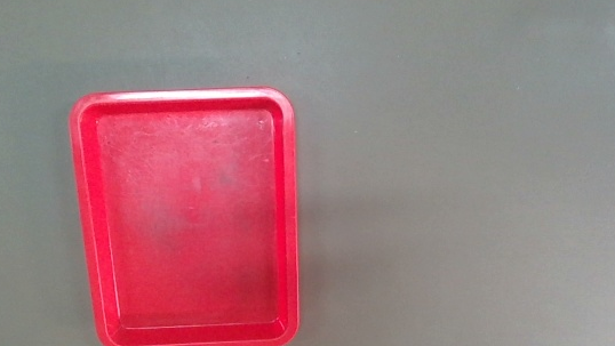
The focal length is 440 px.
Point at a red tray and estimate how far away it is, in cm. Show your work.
Position in the image: (186, 180)
Edges: (82, 225), (295, 217)
Span in the image = sqrt((295 - 82)^2 + (225 - 217)^2) = 213 px
Real span: about 26.1 cm
Distance = focal length * real span / span in the image = 440 * 26.1 / 213 = 53.9 cm
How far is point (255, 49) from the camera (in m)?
0.530
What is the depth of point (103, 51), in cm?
52.4
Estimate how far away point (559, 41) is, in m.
0.541
